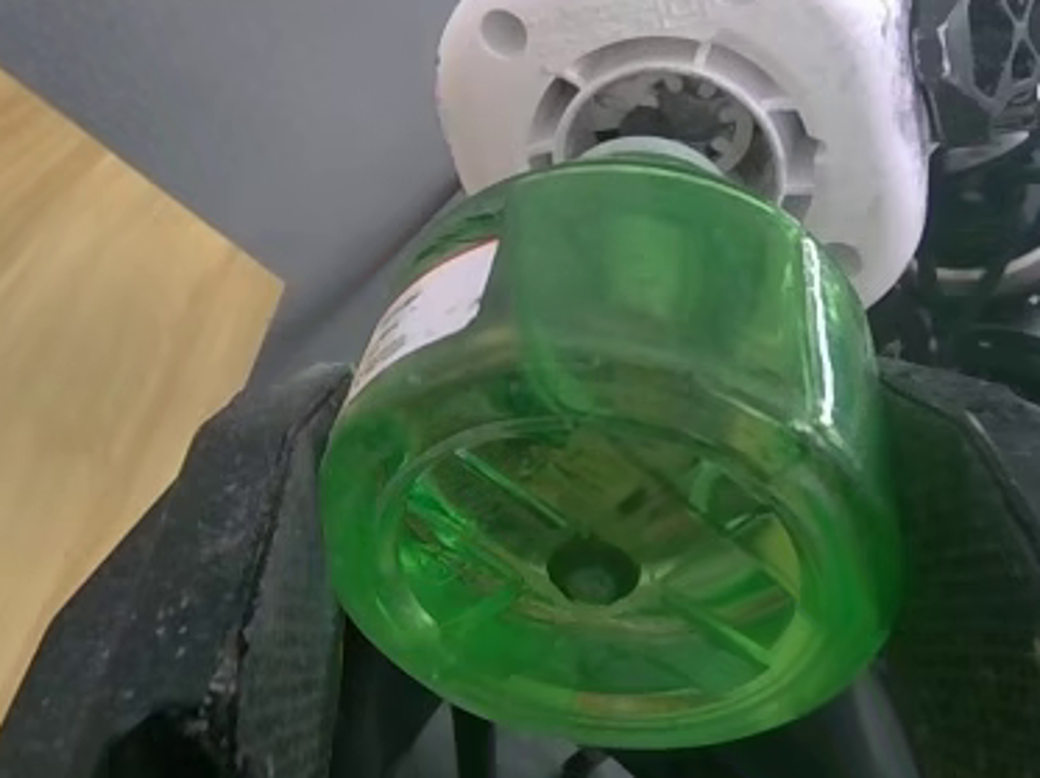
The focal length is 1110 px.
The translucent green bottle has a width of 0.041 metres.
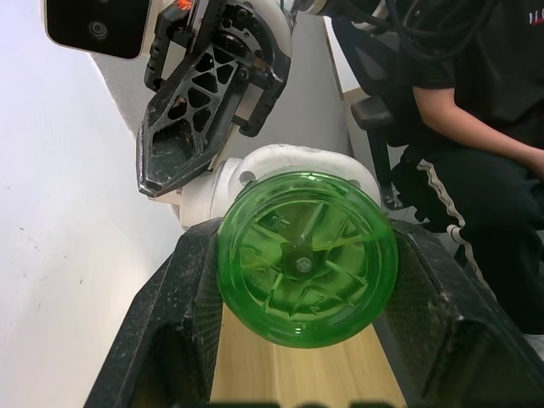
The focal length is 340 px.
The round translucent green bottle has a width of 0.042 metres.
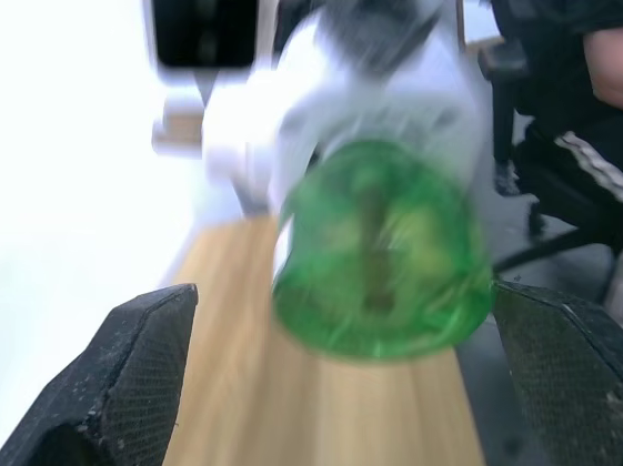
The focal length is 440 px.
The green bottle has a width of 0.046 metres.
